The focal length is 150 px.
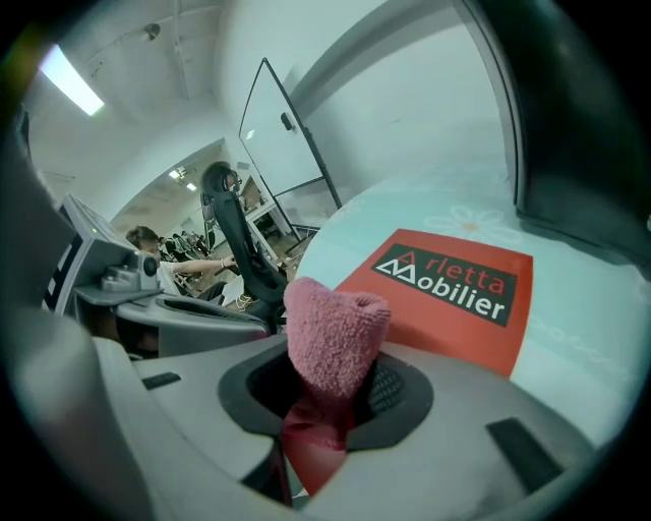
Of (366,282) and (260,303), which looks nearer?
(366,282)

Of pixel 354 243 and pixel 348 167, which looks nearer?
pixel 354 243

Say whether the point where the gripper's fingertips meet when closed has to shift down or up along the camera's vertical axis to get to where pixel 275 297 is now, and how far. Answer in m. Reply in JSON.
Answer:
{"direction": "down", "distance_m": 0.154}

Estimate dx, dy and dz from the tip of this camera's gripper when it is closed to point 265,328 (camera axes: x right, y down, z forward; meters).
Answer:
(-0.041, 0.002, 0.005)

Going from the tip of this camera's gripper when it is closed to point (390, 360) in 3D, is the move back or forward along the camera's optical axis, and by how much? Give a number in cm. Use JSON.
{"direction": "back", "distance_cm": 4.5}

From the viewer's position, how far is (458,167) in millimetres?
377

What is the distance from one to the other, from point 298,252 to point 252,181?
1.87 meters

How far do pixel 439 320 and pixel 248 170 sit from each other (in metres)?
3.15

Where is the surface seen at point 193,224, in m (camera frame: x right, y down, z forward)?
(-3.611, -0.946, 3.367)

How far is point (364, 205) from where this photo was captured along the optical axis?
0.44 metres

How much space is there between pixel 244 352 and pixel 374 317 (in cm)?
6.2

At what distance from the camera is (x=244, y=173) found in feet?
8.22

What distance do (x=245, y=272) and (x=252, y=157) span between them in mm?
1558

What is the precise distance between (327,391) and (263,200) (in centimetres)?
301.8

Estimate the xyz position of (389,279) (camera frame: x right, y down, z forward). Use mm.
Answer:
(63, 21, 148)

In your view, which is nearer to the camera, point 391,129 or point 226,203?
point 226,203

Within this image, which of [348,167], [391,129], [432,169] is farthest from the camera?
[348,167]

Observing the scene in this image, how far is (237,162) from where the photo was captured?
2143 millimetres

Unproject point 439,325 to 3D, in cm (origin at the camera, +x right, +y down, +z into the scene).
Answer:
(8.5, 4.9, 9.4)

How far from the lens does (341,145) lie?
0.95 meters

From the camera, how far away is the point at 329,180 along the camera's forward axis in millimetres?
893

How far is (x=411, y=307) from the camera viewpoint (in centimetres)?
11.6

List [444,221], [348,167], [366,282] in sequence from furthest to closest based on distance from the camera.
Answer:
[348,167] > [444,221] > [366,282]

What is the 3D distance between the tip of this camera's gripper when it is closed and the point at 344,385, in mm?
50

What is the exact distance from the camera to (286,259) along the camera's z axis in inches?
82.65

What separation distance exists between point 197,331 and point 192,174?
15.674ft

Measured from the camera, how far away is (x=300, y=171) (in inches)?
40.73
